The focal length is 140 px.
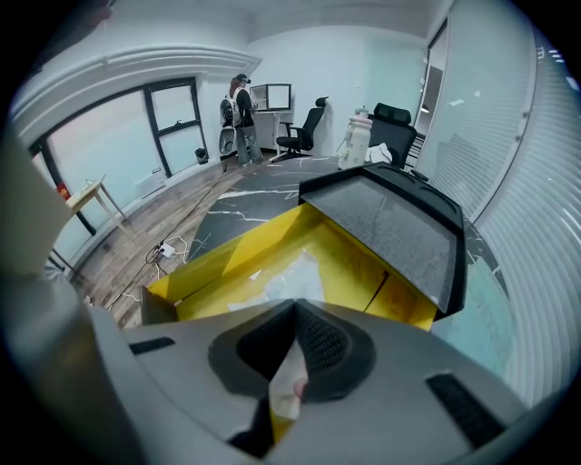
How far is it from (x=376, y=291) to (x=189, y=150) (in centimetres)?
338.8

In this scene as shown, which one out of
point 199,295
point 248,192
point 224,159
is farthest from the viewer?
point 224,159

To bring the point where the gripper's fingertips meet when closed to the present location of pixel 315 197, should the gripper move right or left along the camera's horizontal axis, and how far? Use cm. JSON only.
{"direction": "right", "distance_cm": 3.5}

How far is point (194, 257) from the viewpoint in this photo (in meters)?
0.181

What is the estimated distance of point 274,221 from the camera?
0.543 feet

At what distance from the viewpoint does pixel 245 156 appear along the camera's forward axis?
7.328 feet

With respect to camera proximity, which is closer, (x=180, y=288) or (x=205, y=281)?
(x=180, y=288)

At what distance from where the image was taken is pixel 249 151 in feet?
7.421

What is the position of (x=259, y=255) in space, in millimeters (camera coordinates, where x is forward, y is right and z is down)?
(181, -48, 34)

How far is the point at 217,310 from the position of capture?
0.130m

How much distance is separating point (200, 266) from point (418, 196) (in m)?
0.315

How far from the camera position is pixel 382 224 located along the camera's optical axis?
142mm

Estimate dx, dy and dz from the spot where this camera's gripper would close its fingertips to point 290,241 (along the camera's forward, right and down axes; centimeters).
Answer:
(9.3, 0.2, -3.8)

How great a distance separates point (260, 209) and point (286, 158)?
2652 millimetres

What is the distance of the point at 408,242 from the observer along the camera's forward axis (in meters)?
0.124

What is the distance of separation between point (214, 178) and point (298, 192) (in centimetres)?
230.7

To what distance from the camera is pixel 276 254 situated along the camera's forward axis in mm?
184

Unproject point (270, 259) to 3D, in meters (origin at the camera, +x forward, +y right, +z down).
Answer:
(0.179, -0.032, 0.038)

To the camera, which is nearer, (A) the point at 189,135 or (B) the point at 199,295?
(B) the point at 199,295

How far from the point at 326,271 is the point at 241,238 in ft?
0.358

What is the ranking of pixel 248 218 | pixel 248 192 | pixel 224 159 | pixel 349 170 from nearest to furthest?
pixel 349 170 → pixel 248 218 → pixel 248 192 → pixel 224 159

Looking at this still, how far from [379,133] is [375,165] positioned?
126.7 centimetres

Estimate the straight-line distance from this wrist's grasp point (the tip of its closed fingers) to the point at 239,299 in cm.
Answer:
7.0

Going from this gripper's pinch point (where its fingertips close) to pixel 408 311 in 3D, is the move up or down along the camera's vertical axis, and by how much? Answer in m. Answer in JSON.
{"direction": "down", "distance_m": 0.043}

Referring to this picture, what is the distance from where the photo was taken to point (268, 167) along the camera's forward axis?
1.351ft

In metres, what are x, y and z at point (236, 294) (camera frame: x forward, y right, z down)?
(0.143, -0.067, 0.074)

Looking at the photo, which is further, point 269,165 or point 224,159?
point 224,159
